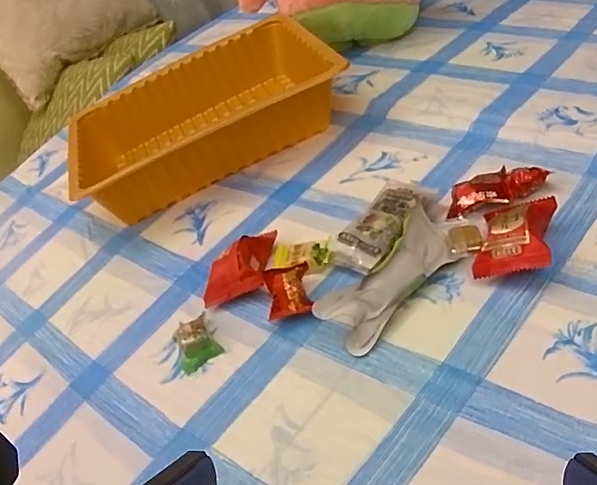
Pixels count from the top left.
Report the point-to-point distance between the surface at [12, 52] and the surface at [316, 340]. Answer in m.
1.31 m.

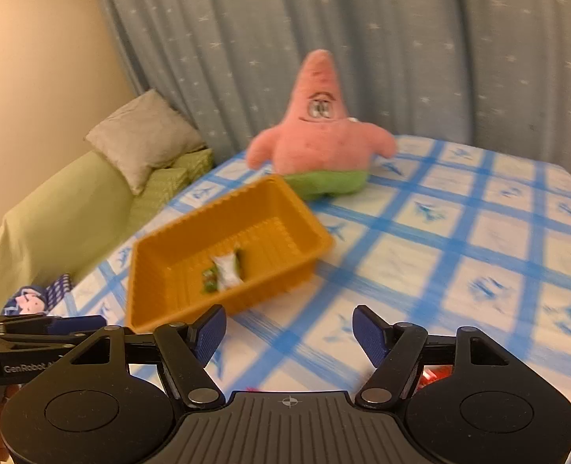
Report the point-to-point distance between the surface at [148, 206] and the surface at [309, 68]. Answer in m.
0.90 m.

